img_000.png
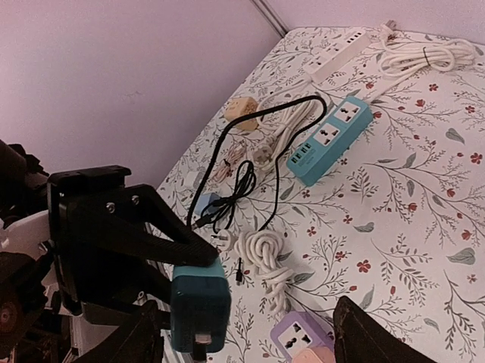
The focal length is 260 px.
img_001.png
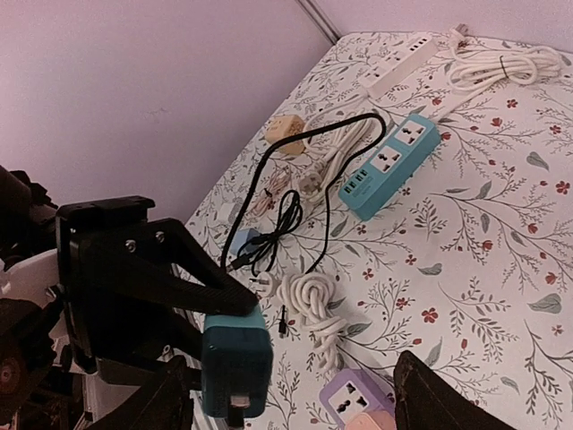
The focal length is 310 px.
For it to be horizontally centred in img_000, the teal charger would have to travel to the left.
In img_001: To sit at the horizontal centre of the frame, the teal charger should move left.
